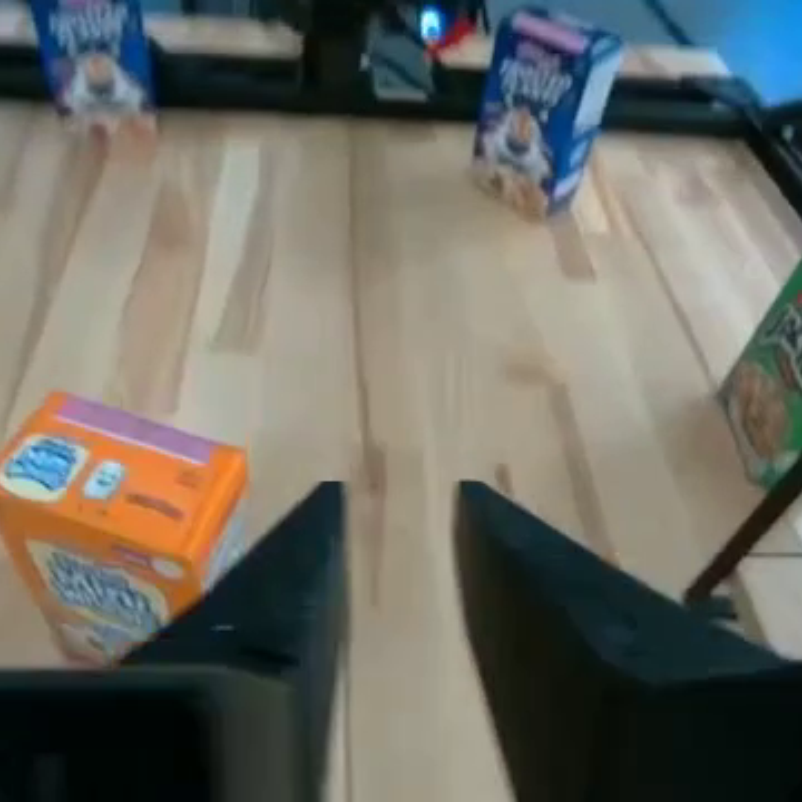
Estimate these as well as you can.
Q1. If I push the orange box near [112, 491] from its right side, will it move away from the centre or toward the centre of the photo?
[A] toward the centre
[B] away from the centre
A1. [B] away from the centre

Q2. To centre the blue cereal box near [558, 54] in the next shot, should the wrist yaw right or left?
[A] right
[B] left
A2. [A] right

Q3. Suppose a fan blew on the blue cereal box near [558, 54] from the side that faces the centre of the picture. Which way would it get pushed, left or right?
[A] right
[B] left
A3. [A] right

